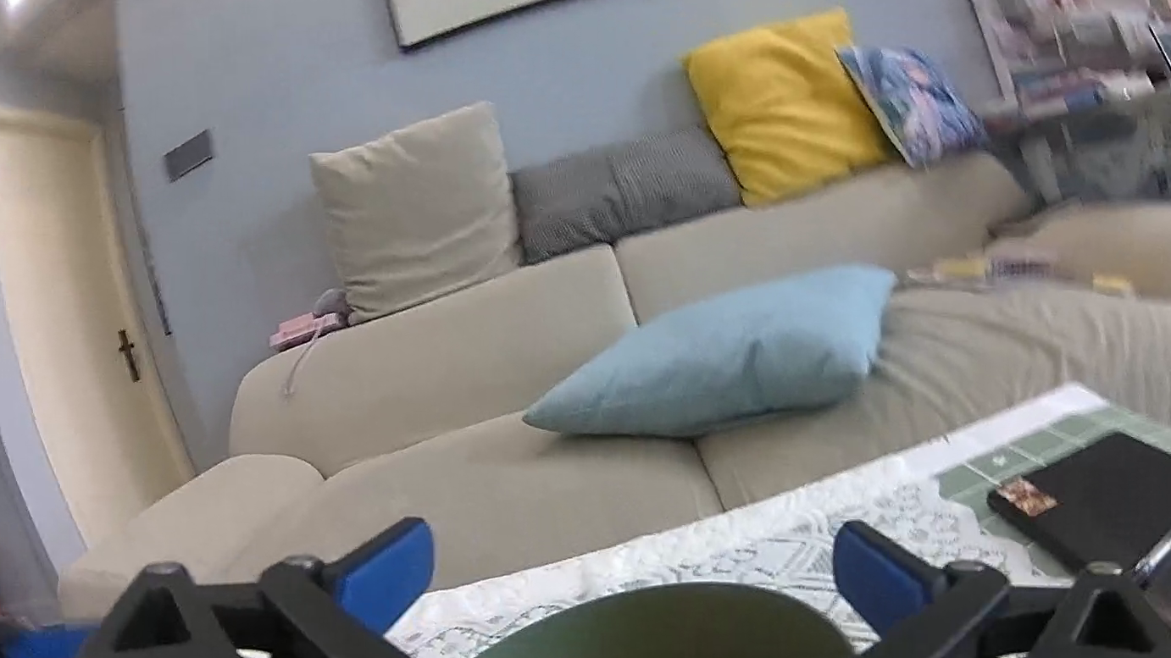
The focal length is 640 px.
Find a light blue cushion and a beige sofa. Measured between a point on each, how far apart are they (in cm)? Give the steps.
Light blue cushion: pixel (729, 355), depth ≈ 73.1 cm
Beige sofa: pixel (643, 465), depth ≈ 74.5 cm
Gap in the image plane ≈ 16.2 cm
Depth gap = 74.5 − 73.1 = 1.4 cm
Straight-line distance = √(gap in the image plane² + depth gap²) = √(16.2² + 1.4²) = 16.3 cm
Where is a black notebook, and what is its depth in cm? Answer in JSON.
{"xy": [1142, 532], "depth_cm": 28.8}
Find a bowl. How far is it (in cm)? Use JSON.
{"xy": [659, 628], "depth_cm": 31.0}
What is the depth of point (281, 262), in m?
1.436
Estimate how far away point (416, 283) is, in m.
1.339
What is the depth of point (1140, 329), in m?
0.642
